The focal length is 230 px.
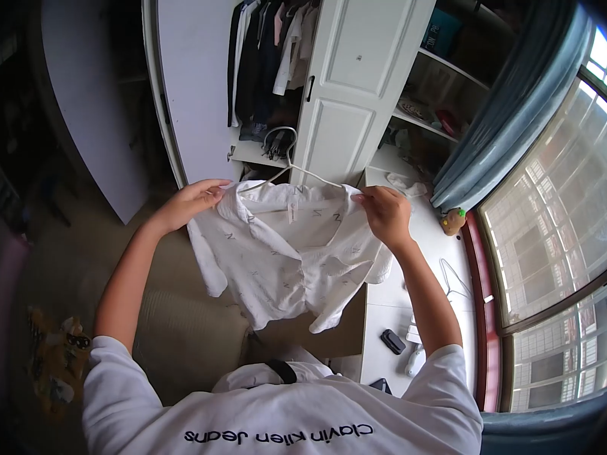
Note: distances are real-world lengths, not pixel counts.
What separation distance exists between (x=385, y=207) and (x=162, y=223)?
34.0 cm

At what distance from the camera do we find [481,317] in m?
0.79

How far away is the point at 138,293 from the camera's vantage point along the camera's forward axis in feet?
0.93

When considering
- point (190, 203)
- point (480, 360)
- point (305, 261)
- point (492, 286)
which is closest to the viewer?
point (190, 203)

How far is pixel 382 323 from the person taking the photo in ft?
2.58

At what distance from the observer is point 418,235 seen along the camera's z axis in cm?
111.7

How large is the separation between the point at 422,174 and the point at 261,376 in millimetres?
1385

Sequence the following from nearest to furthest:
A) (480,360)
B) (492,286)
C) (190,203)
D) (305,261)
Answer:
(190,203)
(305,261)
(480,360)
(492,286)

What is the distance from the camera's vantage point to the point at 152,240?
0.30m

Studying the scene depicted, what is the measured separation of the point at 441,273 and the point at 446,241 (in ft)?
0.68

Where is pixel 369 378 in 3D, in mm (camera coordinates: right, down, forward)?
(235, 537, 676)

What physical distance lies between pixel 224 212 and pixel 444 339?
0.43 meters

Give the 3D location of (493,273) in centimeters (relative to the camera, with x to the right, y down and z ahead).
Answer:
(99.1, 24.1, 89.6)

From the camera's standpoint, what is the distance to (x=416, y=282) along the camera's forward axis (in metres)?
0.35

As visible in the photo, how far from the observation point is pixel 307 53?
0.87m

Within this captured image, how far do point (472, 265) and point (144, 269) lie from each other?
1.32 meters

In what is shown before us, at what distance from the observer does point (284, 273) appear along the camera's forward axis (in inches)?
23.37

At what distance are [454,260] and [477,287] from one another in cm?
19.6

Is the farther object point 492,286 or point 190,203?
point 492,286

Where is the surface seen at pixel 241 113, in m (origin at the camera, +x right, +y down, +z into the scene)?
(-0.324, -0.601, 1.092)

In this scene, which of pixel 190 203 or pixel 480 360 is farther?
pixel 480 360

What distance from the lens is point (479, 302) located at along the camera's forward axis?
84.0cm
